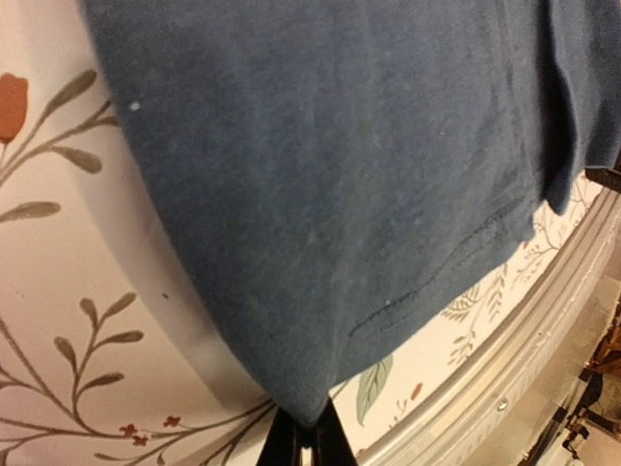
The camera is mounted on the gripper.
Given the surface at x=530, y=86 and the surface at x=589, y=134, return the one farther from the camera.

Comparing the surface at x=589, y=134 and the surface at x=530, y=86, the more distant object is the surface at x=589, y=134.

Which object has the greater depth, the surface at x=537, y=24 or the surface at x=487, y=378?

Comparing how far the surface at x=537, y=24 and the surface at x=487, y=378 are from the camera, the farther is the surface at x=487, y=378.

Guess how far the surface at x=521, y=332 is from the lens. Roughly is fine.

In camera coordinates, the surface at x=521, y=332 has a depth of 0.19 meters.

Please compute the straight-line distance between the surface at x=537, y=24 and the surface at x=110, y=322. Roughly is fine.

The surface at x=537, y=24 and the surface at x=110, y=322 are 0.17 meters apart.

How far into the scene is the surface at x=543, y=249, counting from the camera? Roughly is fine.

The picture puts the surface at x=543, y=249 at a depth of 0.17 meters.

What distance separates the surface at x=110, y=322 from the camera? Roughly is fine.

The surface at x=110, y=322 is at a depth of 0.06 meters.

